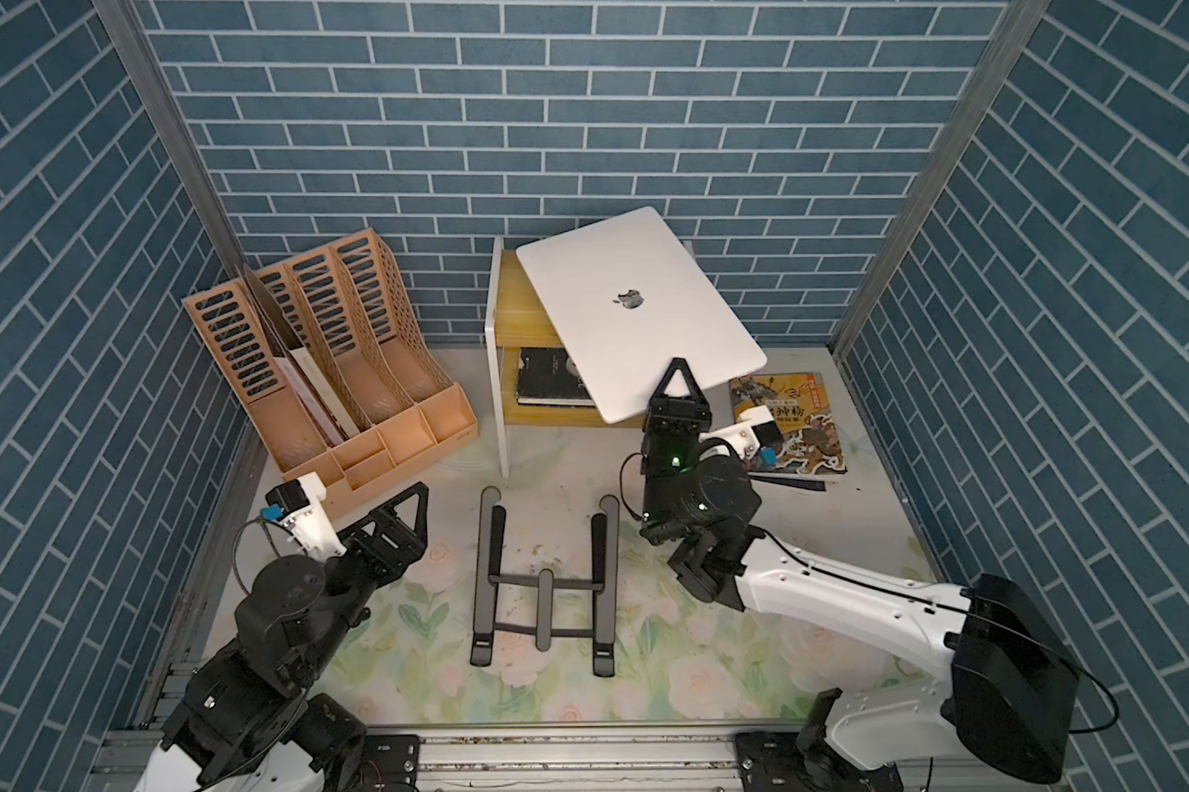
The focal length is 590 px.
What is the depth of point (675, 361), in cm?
69.2
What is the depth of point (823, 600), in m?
0.511
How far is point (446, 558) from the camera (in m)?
0.941
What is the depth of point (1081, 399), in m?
0.721
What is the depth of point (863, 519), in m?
0.987
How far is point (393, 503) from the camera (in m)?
0.601
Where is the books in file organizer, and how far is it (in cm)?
(333, 426), 93.8 cm
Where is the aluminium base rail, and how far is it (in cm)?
(637, 777), 74.6 cm
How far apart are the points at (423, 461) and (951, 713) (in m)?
0.773
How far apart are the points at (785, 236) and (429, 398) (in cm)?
70.5
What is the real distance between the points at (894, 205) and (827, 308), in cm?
23.6
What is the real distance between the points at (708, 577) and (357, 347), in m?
0.846
